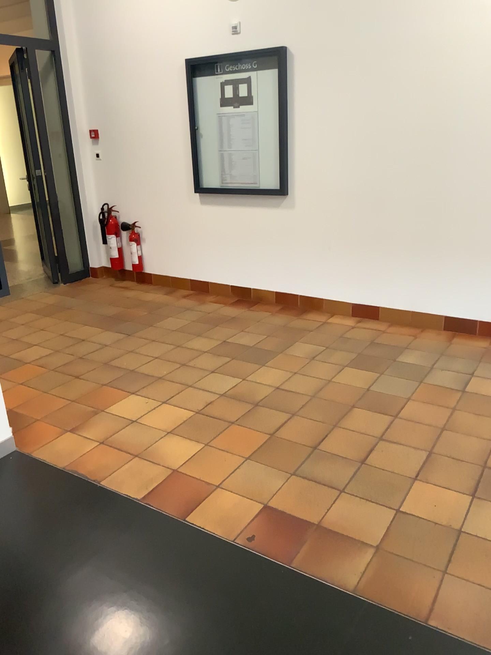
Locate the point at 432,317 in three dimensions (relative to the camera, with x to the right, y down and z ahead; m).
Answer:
(1.51, -0.02, 4.37)

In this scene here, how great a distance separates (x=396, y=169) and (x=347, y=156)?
1.31 ft

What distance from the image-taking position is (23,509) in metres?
2.33

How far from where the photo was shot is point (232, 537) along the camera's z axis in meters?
2.14

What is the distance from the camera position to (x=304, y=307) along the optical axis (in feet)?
15.7

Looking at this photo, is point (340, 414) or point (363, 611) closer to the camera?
point (363, 611)

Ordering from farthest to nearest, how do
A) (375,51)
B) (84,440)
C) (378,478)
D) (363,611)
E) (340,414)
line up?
(375,51) → (340,414) → (84,440) → (378,478) → (363,611)

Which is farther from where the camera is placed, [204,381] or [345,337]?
[345,337]

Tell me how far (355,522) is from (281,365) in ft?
5.24

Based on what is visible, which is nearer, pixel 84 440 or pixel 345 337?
pixel 84 440

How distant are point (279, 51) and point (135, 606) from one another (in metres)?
3.98

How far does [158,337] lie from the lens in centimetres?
423

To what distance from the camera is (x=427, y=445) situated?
2711 millimetres

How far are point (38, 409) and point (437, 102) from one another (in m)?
3.30

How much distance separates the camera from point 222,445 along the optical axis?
2785 mm

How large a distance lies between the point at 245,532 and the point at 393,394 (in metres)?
1.46

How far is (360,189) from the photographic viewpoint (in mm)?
4258

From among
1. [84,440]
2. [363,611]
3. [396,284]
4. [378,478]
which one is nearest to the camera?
[363,611]

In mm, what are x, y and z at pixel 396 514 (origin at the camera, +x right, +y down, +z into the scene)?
(623, 795, 2230)

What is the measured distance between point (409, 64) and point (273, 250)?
5.96ft

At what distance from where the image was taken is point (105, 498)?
2.39 meters

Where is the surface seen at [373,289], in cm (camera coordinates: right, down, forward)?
(106, -26, 448)

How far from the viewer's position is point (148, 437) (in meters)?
2.87
